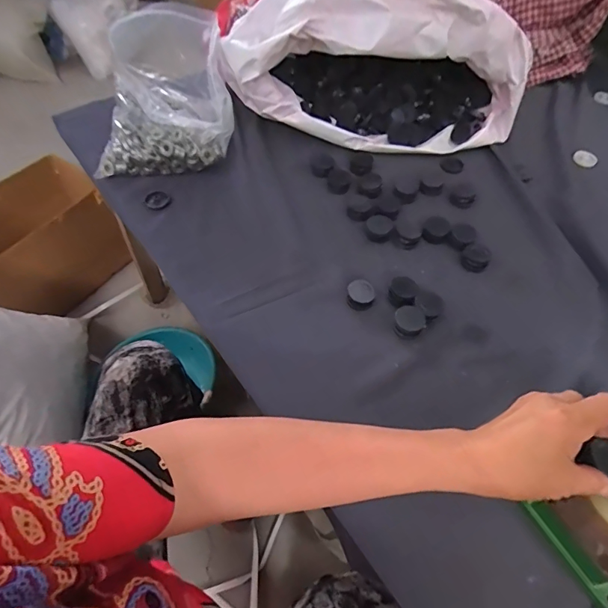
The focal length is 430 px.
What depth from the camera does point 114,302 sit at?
3.470 feet

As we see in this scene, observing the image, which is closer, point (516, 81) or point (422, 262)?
point (422, 262)

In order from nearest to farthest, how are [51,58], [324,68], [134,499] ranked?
1. [134,499]
2. [324,68]
3. [51,58]

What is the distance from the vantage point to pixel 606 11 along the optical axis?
0.767 metres

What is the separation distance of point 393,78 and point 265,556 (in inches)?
33.87

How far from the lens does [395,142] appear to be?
0.696m

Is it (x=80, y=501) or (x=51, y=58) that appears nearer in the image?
(x=80, y=501)

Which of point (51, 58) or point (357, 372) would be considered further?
point (51, 58)

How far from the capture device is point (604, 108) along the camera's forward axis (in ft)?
2.700

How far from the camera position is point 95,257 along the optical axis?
1.045m

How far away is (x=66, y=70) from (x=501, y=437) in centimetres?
198.1

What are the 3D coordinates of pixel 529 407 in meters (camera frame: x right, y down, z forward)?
(0.176, 0.080, 0.341)

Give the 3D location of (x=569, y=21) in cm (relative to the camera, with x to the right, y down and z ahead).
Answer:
(46.7, -49.8, 77.9)

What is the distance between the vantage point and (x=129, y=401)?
0.499m

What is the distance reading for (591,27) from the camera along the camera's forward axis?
2.593 ft

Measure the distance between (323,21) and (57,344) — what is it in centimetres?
67.8

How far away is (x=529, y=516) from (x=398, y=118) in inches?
23.41

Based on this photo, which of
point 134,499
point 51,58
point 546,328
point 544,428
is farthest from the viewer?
point 51,58

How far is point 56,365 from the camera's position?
73.6 cm

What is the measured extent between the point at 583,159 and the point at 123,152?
712 millimetres

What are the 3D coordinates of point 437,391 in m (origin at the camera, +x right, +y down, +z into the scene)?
(0.141, 0.092, 0.459)

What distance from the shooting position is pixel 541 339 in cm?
50.3

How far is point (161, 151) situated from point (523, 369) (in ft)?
1.779
